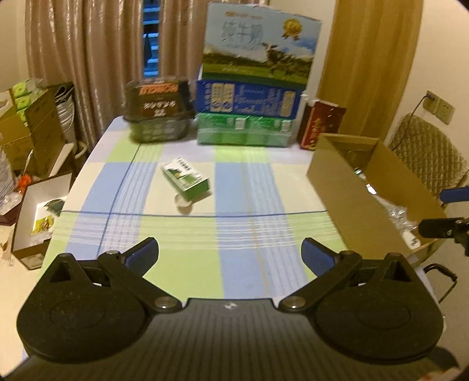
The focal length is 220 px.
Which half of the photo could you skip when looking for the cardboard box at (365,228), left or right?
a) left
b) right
a
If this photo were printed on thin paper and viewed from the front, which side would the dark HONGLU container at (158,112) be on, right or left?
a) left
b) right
a
